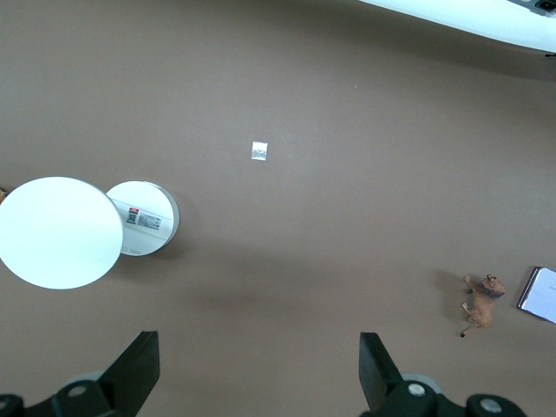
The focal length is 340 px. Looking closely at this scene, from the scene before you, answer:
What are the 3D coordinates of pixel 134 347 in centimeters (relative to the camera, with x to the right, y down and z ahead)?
(-5.6, 5.5, 13.3)

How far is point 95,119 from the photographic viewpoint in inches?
21.65

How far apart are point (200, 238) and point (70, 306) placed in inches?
9.56

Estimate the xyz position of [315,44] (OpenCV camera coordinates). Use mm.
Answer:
(62, -272, 565)

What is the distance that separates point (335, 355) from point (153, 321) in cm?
32.2

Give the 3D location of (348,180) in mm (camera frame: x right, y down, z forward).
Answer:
(121, -47, 584)

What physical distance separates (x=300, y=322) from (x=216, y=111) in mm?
386

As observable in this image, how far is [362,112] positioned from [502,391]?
581 mm

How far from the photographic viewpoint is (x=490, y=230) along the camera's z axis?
60.7cm

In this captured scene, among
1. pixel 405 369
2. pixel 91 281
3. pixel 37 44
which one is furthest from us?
pixel 405 369

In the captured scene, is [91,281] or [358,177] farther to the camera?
[358,177]

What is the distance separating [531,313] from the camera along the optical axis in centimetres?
62.0

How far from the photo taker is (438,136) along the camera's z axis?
1.933 feet

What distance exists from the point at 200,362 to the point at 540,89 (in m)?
0.77

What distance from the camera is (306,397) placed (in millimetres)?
602

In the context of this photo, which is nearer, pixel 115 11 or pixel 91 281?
pixel 91 281

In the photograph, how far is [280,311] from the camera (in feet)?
1.94

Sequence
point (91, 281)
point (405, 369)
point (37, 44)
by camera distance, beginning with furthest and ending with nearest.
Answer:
point (405, 369) > point (37, 44) > point (91, 281)

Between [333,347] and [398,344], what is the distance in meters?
0.12

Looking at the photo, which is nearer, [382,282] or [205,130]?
[205,130]

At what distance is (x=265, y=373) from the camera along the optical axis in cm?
59.5

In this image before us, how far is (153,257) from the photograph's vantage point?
57.0 centimetres

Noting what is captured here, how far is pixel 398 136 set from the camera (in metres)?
0.58
